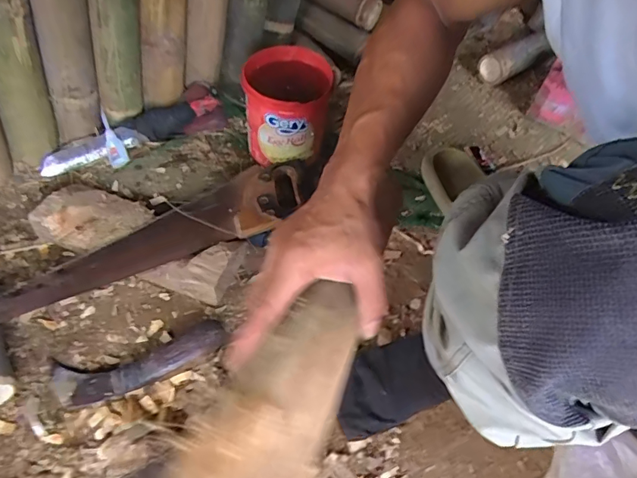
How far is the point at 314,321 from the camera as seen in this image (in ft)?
1.061

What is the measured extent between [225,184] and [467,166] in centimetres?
41.3

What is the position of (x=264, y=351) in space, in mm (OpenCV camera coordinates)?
(-36, 75, 309)

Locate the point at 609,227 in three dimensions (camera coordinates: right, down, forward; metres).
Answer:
(0.100, -0.004, 0.160)

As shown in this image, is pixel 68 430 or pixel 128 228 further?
pixel 128 228

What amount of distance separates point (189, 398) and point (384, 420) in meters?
0.243

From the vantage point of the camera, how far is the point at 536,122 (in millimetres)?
912

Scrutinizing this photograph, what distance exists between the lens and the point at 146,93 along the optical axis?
2.667ft

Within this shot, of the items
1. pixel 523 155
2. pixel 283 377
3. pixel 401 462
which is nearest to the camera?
pixel 283 377

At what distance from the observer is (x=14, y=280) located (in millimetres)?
650

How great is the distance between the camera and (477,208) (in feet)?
0.794

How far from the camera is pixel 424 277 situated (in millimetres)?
709

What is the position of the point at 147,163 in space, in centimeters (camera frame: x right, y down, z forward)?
(-28.6, -12.6, 77.6)

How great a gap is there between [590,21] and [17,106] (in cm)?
72.7

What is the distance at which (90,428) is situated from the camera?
0.557 m

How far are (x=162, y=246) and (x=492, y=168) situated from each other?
57.5cm

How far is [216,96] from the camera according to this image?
83.4cm

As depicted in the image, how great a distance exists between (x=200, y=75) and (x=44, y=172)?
32.6 centimetres

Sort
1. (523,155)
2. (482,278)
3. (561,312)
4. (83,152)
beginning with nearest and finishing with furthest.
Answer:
(561,312) < (482,278) < (83,152) < (523,155)

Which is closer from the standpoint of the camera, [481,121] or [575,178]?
[575,178]

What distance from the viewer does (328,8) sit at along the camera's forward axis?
3.187 feet

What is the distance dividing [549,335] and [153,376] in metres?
0.513

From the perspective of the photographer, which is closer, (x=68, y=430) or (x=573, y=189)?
(x=573, y=189)
